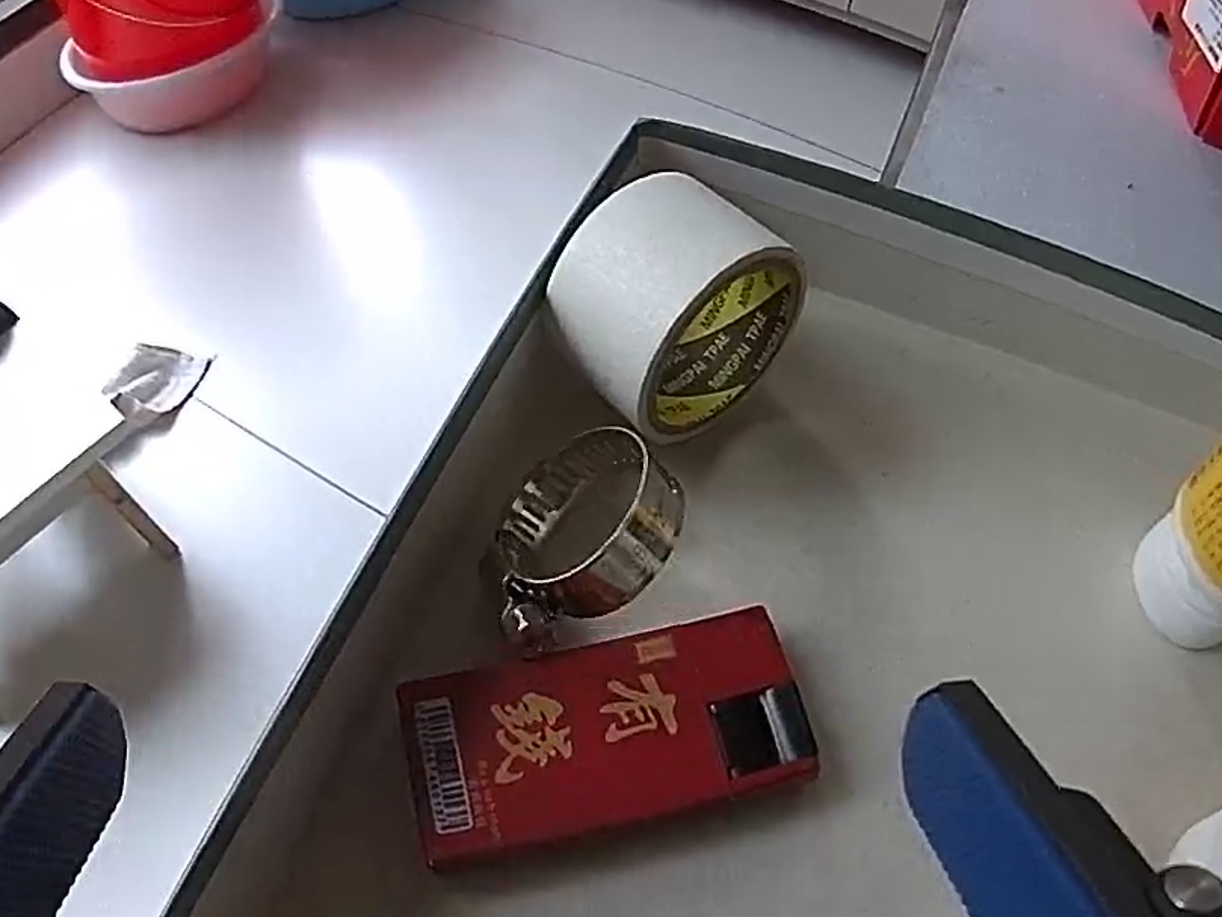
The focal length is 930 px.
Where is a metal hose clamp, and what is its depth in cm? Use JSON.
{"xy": [589, 529], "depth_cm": 18.4}
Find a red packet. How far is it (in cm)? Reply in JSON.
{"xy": [639, 727], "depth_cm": 14.9}
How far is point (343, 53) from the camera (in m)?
1.28
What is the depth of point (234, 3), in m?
1.11
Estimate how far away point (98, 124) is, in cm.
121.4
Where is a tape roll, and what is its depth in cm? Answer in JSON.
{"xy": [672, 290], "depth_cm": 16.3}
